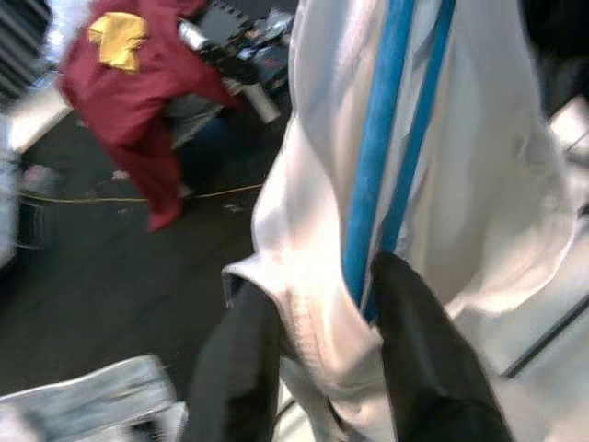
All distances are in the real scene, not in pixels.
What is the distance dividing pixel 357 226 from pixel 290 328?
2.8cm

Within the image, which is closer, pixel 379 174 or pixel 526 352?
pixel 379 174

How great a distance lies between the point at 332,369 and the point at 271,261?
28mm

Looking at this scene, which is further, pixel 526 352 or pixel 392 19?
pixel 526 352

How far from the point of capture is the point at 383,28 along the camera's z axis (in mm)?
86

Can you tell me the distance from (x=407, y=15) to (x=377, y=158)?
0.033 meters

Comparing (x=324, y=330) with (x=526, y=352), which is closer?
(x=324, y=330)

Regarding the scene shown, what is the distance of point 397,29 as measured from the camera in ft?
0.275

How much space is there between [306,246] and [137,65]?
3.571 ft

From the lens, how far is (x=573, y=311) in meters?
0.656

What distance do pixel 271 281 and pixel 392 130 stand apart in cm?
4.5

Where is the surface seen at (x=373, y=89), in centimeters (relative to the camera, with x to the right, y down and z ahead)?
(1.8, -3.0, 8.6)

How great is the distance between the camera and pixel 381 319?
0.267 ft

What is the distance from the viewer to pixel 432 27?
94 millimetres

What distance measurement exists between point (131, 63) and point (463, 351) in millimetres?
1141

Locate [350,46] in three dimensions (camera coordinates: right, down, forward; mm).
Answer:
(13, -42, 89)

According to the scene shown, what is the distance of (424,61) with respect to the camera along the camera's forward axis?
95 millimetres

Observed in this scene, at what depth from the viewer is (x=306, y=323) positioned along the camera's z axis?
0.084m

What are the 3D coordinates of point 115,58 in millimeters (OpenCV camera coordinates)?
(-495, -446, 1029)

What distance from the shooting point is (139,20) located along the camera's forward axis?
1.048 metres

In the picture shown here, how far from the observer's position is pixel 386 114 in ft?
0.280
